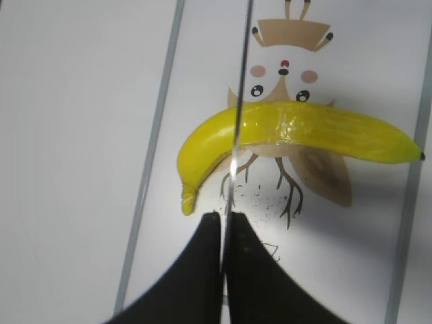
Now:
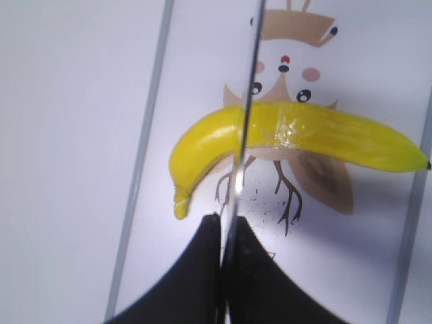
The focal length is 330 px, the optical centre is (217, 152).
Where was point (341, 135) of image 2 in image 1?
[338, 130]
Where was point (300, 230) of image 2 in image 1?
[301, 223]
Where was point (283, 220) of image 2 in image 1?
[285, 214]
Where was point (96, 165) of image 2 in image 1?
[107, 166]
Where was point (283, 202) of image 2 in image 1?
[285, 197]
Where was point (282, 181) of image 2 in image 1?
[283, 177]
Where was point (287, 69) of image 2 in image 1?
[286, 72]
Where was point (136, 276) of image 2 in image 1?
[145, 271]
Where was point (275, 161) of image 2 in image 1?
[277, 158]
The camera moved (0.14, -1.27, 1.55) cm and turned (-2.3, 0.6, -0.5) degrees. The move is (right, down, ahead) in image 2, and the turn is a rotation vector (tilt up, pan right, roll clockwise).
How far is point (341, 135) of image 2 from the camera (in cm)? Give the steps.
Same point in image 1: (338, 130)
Lens distortion: small
Without the rotation = (338, 130) rotated by (2.3, -0.6, 0.5) degrees = (335, 118)
Parallax in y = 118 - 135 = -17 px
Pixels from centre = 118 - 152 = -34 px
Depth = (focal length * move down - pixels from centre * move ahead) / parallax = (330 * (-1.27) - (-34) * 1.55) / (-17) = (-419.1 - (-52.7)) / (-17) = -366.4 / (-17) = 21.6 cm
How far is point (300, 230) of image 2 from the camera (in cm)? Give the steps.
Same point in image 1: (301, 223)
Lens distortion: small
Without the rotation = (301, 223) rotated by (2.3, -0.6, 0.5) degrees = (296, 210)
Parallax in y = 210 - 230 = -20 px
Pixels from centre = 210 - 152 = 58 px
Depth = (focal length * move down - pixels from centre * move ahead) / parallax = (330 * (-1.27) - 58 * 1.55) / (-20) = (-419.1 - 89.9) / (-20) = -509 / (-20) = 25.4 cm
